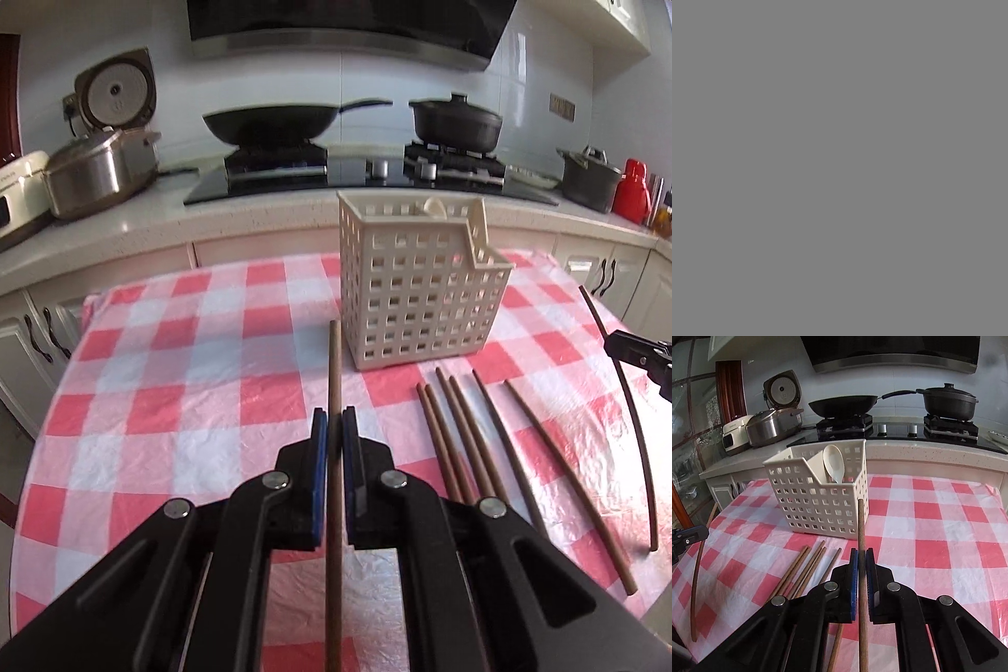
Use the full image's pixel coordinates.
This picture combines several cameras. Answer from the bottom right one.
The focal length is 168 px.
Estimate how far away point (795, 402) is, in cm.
83.1
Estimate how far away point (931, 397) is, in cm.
49.1
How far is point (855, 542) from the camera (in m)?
0.279
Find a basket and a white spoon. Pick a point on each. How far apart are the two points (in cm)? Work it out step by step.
Basket: at (816, 502), depth: about 25.0 cm
White spoon: at (834, 464), depth: about 27.9 cm
Difference in the image plane: about 7.1 cm
Depth difference = 27.9 - 25.0 = 2.9 cm
Total distance = sqrt(difference in the image plane^2 + depth difference^2) = sqrt(7.1^2 + 2.9^2) = 7.7 cm
